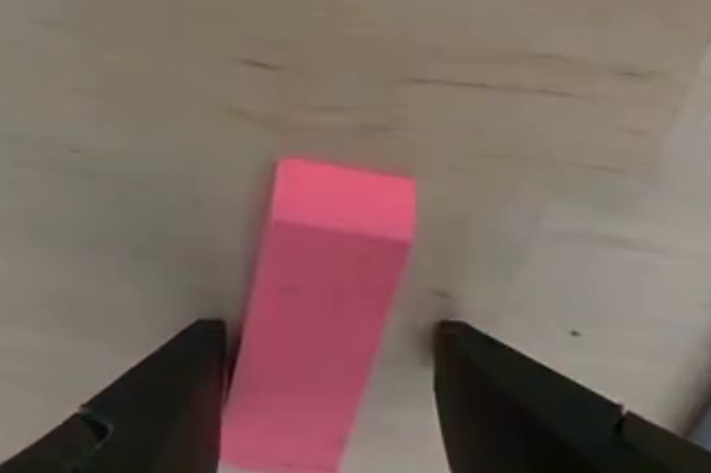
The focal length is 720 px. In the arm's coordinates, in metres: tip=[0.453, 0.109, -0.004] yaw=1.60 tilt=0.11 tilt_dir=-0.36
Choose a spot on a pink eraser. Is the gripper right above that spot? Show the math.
Pink eraser: pixel (323, 314)
Spot straight below the gripper: (335, 348)
Error right in the picture ≈ -0.002 m
Error up in the picture ≈ 0.012 m
Picture right, in the arm's axes = (cos(yaw), sin(yaw)) = (cos(1.60), sin(1.60)) = (-0.029, 1.000)
Picture up, in the arm's axes = (-sin(yaw), cos(yaw)) = (-1.000, -0.029)
Move = error right × picture right + error up × picture up = -0.002 × (-0.029, 1.000) + 0.012 × (-1.000, -0.029) = (-0.012, -0.002) m
New position = tip + move = (0.453, 0.109) + (-0.012, -0.002) = (0.441, 0.107) m
Length of the move = √((-0.012)² + (-0.002)²) = 0.012 m
Lined up (within 0.02 m)? 0.012 < 0.02, so yes
